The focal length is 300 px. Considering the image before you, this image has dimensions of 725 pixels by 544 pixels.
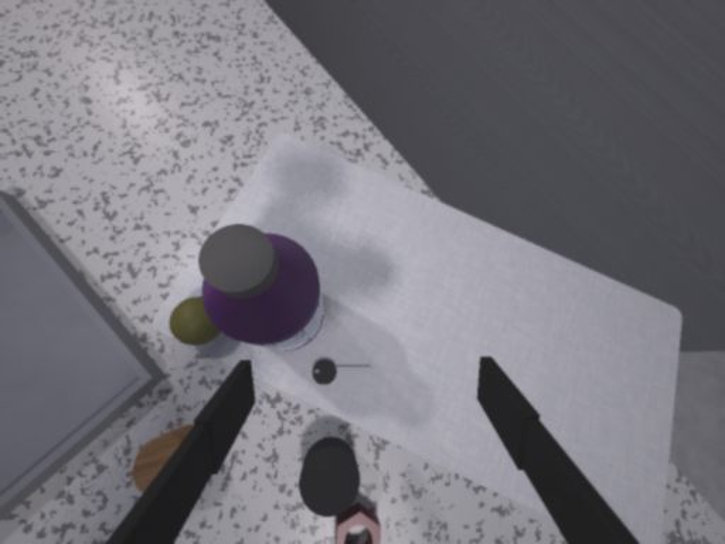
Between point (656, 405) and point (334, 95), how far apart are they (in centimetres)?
46.2

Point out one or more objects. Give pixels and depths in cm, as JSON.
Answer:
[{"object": "ball", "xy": [191, 323], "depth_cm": 22.7}, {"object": "nut", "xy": [358, 517], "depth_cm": 22.2}, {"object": "key", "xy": [332, 371], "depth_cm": 26.1}, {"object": "bottle", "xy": [249, 274], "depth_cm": 12.3}, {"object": "cap", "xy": [329, 478], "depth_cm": 21.5}]

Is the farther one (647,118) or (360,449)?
(647,118)

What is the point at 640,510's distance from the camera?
0.843 feet

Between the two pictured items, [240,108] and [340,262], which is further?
[240,108]

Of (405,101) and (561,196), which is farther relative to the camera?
(405,101)

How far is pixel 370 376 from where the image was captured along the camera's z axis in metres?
0.266

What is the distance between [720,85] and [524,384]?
15.81 inches

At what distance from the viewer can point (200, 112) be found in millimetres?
329

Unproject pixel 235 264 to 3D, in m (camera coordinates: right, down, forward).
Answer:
(-0.052, -0.003, 0.123)

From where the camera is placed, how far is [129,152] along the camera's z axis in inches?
12.06

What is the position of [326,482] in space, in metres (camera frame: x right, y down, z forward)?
(-0.026, 0.150, 0.214)

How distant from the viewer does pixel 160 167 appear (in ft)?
1.000

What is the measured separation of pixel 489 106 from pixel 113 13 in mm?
581

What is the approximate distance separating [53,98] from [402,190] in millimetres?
381

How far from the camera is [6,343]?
0.799ft

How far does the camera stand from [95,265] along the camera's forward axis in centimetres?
27.1

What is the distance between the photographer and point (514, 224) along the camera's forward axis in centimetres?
69.4
